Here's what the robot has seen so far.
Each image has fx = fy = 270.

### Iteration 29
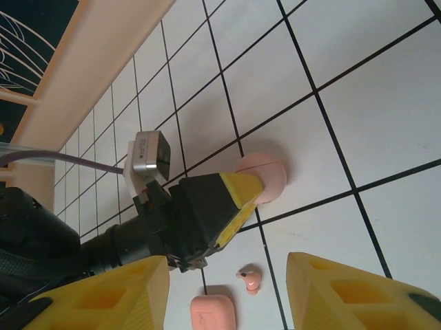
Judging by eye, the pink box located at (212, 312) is 0.283 m from the camera.
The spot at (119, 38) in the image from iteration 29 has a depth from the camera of 0.555 m.
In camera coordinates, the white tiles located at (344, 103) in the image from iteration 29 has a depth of 0.236 m.

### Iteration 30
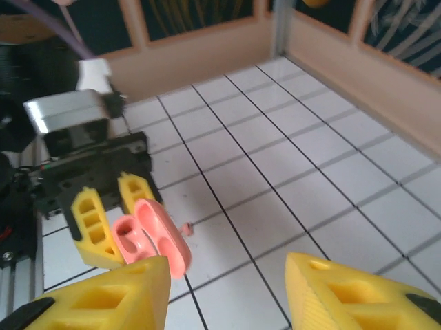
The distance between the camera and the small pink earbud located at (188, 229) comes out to 0.443 m.
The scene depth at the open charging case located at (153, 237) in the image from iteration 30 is 0.188 m.
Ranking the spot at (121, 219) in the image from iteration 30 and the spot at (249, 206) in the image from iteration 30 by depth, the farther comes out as the spot at (249, 206) in the image from iteration 30.
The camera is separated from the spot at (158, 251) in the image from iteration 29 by 0.192 m.
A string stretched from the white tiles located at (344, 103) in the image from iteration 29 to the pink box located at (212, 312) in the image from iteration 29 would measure 0.243 m.
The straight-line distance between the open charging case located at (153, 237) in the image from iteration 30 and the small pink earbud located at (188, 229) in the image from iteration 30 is 0.260 m.
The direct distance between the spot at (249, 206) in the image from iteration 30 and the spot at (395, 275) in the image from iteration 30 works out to 0.233 m.
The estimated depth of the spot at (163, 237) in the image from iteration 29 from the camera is 0.200 m.
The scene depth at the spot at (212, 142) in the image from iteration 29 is 0.348 m.
